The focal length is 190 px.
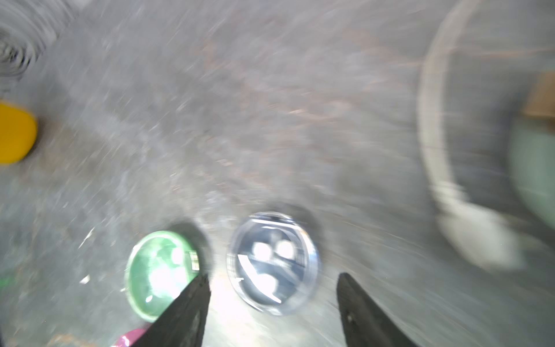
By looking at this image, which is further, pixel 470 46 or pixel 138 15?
pixel 138 15

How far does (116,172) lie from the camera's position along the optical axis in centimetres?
24.3

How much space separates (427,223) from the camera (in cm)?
15.7

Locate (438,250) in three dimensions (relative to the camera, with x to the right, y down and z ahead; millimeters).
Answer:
(131, 57, 152)

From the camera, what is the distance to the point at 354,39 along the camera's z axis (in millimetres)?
204

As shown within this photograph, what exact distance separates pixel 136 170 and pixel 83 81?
18.3cm

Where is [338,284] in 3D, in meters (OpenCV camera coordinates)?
(0.032, 0.051, 0.094)

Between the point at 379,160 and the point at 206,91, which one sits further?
the point at 206,91

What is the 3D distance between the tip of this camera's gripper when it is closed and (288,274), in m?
0.09

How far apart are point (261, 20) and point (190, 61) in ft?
0.33

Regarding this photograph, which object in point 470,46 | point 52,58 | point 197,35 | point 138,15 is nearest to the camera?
point 470,46

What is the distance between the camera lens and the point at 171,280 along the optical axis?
19.9 cm

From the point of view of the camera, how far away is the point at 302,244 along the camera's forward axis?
175 mm

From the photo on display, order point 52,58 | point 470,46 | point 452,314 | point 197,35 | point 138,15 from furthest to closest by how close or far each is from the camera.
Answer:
point 52,58, point 138,15, point 197,35, point 470,46, point 452,314

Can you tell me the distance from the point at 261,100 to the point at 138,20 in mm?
247

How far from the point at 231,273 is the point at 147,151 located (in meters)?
0.17

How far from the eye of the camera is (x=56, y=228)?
248 mm

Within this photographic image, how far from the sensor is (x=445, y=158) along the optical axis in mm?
163

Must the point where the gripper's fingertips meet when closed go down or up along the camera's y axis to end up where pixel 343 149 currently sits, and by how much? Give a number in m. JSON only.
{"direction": "up", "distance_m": 0.071}

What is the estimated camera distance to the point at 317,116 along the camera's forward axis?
197mm

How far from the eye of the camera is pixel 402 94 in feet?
0.60

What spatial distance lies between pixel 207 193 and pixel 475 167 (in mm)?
241

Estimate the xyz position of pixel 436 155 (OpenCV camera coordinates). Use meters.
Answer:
(0.141, -0.014, 0.165)

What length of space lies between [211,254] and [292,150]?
0.415 ft

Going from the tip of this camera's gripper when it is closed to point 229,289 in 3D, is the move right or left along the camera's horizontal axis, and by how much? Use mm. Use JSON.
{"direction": "left", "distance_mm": 41}

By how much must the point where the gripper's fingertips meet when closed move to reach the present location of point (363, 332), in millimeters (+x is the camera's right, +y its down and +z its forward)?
(32, 3, -25)
